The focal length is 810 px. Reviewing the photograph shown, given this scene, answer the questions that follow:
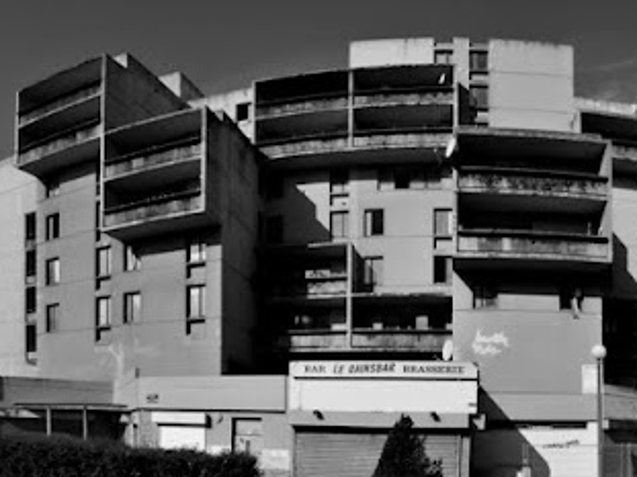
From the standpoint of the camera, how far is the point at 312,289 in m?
49.0

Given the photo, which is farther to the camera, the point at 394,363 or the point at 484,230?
the point at 484,230

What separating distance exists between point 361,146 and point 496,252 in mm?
11427

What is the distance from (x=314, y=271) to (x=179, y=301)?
855cm

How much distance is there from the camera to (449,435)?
104 ft

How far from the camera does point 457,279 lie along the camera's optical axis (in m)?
44.1

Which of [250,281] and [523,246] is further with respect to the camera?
[250,281]

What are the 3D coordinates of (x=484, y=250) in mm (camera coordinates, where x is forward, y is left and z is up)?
(42294, -8780, -645)

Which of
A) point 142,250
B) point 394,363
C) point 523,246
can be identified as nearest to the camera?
point 394,363

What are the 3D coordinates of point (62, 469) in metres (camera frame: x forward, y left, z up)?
(23.78, 7.03, -6.45)

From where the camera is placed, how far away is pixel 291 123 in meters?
51.8

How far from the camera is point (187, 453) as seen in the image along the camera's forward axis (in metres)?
22.4

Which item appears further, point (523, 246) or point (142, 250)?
point (142, 250)

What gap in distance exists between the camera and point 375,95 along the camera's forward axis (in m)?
49.7

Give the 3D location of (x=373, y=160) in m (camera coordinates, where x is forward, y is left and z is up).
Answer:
(49.87, -3.43, 4.78)

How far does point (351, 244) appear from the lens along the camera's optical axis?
48284mm

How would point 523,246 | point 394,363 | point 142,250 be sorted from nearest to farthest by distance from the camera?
point 394,363, point 523,246, point 142,250

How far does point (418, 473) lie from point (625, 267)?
37371mm

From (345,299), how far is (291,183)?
28.8ft

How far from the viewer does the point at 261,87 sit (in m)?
53.2

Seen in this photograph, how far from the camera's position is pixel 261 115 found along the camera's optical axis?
52.3m

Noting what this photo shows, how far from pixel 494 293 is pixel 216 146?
1739cm

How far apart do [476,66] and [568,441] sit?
87.9 ft
